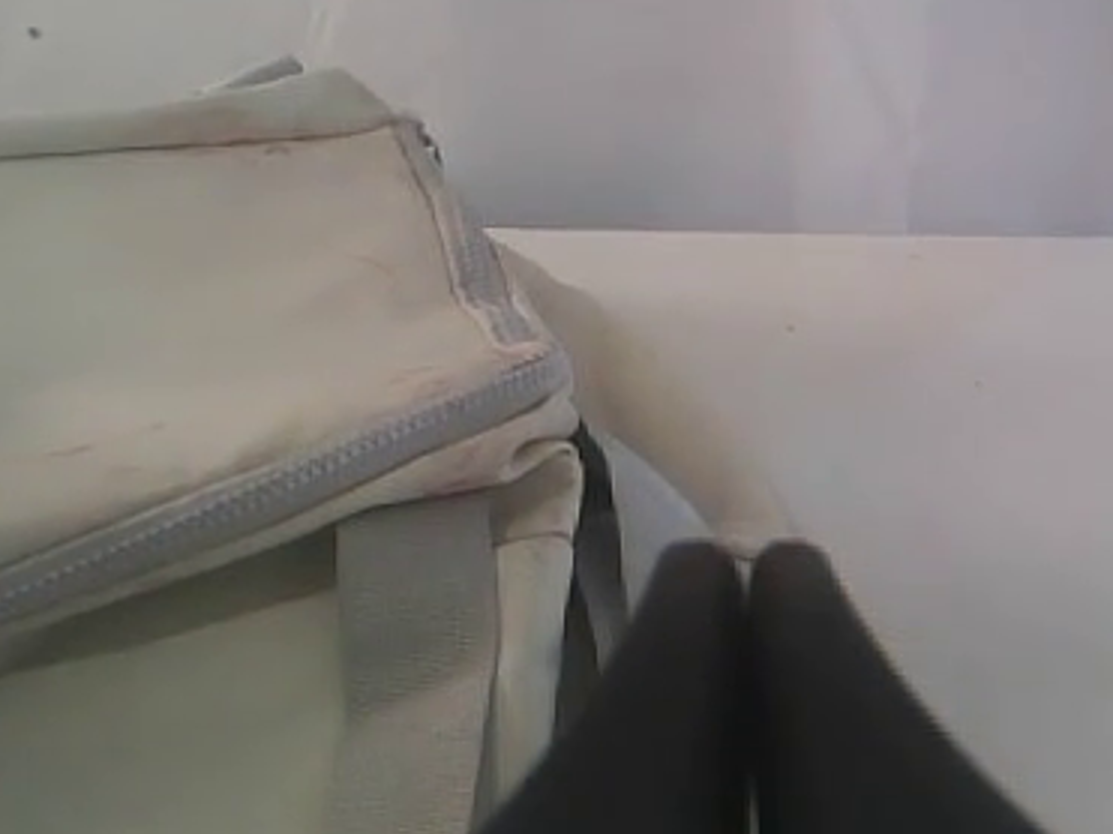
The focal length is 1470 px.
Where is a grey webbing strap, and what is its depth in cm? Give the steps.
Pixel: (415, 559)
Edge pixels: (347, 731), (485, 741)
Span in the image = √((485 - 347)² + (741 - 731)²) = 138 px
Actual span ≈ 3.3 cm
Depth = focal length · actual span / span in the image = 1470 · 3.3 / 138 = 35.2 cm
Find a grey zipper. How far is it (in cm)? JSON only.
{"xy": [247, 505], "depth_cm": 37.3}
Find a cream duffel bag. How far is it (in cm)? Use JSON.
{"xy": [166, 466], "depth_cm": 38.2}
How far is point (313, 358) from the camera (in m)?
0.429
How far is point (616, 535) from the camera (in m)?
0.411
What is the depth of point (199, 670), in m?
0.377
